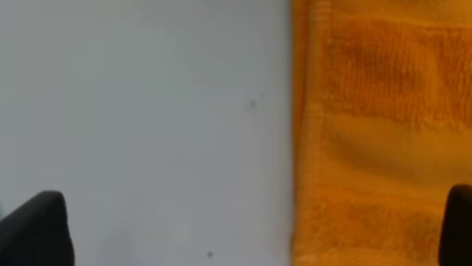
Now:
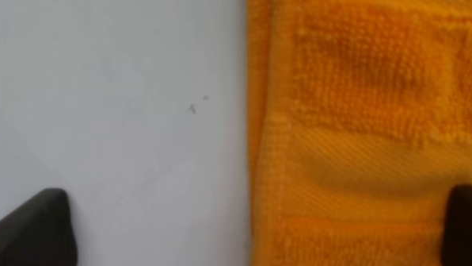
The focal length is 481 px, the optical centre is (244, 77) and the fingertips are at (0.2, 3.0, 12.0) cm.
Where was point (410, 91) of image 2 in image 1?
[406, 83]
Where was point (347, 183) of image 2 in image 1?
[365, 158]
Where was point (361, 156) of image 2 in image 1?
[374, 135]
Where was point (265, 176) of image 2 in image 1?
[305, 153]
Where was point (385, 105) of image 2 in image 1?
[389, 94]
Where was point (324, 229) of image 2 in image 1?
[349, 196]
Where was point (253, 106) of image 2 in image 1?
[295, 99]
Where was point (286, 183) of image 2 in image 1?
[320, 158]
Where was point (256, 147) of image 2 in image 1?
[298, 131]
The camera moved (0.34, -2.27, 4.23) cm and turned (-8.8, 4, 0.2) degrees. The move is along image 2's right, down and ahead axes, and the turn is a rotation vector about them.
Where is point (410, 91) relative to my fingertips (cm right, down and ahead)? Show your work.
In image 1: (406, 83)
Lens distortion: small
With the camera's turn undone = (406, 83) rotated by (8.8, -4, -0.2) degrees = (371, 9)
Parallax in y = 9 - 91 = -82 px
Pixels from centre = 9 - 77 = -68 px
Depth = (focal length · move down - pixels from centre · move ahead) / parallax = (481 · (-2.27) - (-68) · 4.23) / (-82) = (-1091.87 - (-287.64)) / (-82) = -804.23 / (-82) = 9.8 cm
Right of the camera = (x - centre x) · depth / focal length = (410 - 244) · 9.8 / 481 = 3.4 cm
Down from the camera = (y - centre y) · depth / focal length = (91 - 77) · 9.8 / 481 = 0.3 cm
Offset = (right, down, depth) - fingertips = (3.4, 0.3, 9.8) - (0.2, 3.0, 12.0) = (3.2, -2.7, -2.2) cm
Between the fingers? no
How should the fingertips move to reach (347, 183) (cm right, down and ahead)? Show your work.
In image 1: (365, 158)
Lens distortion: small
With the camera's turn undone = (365, 158) rotated by (8.8, -4, -0.2) degrees = (329, 82)
Parallax in y = 82 - 183 = -101 px
Pixels from centre = 82 - 77 = 5 px
Depth = (focal length · move down - pixels from centre · move ahead) / parallax = (481 · (-2.27) - 5 · 4.23) / (-101) = (-1091.87 - 21.15) / (-101) = -1113.02 / (-101) = 11.0 cm
Right of the camera = (x - centre x) · depth / focal length = (347 - 244) · 11.0 / 481 = 2.4 cm
Down from the camera = (y - centre y) · depth / focal length = (183 - 77) · 11.0 / 481 = 2.4 cm
Offset = (right, down, depth) - fingertips = (2.4, 2.4, 11.0) - (0.2, 3.0, 12.0) = (2.2, -0.6, -1.0) cm
Between the fingers? maybe
